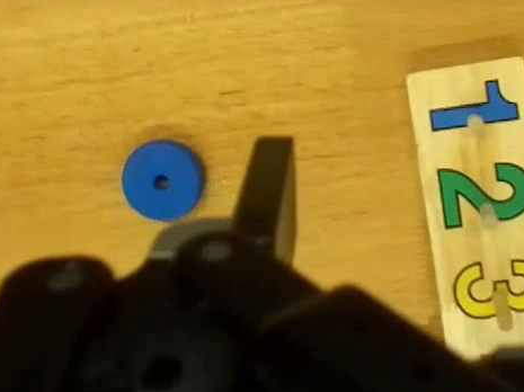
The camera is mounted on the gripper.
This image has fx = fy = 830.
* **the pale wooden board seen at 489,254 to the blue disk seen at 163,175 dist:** 15.6 cm.
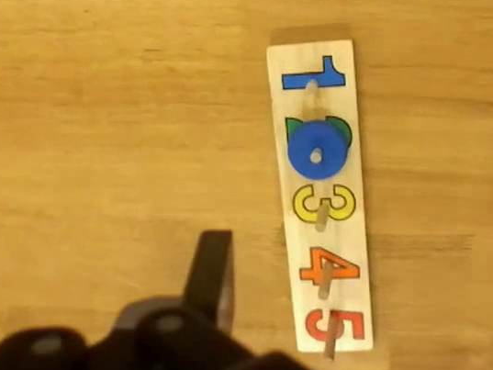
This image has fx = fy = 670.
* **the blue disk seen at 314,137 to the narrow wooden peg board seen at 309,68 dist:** 4.3 cm.
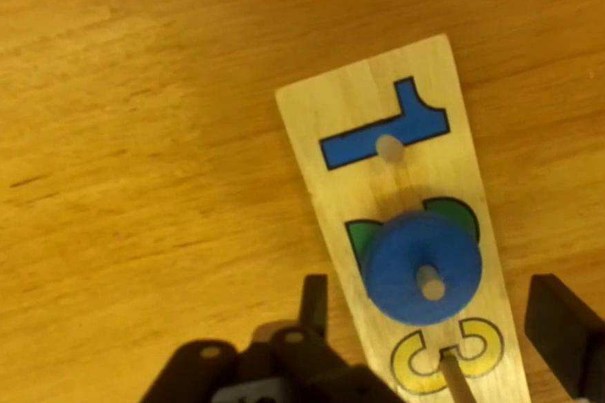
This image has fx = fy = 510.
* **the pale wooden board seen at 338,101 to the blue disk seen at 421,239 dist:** 5.0 cm.
